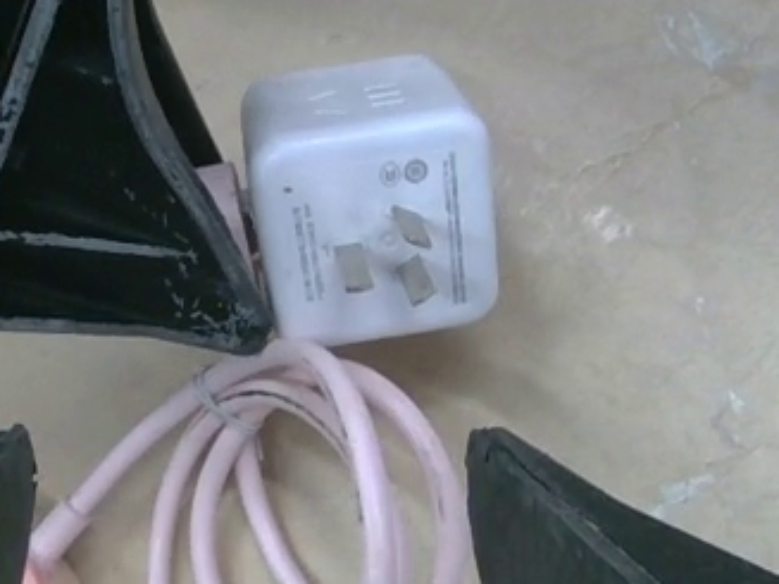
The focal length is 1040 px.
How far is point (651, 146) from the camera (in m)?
0.294
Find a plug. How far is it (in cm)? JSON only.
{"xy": [368, 139], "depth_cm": 23.5}
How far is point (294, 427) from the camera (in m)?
0.300
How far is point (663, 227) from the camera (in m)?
0.283
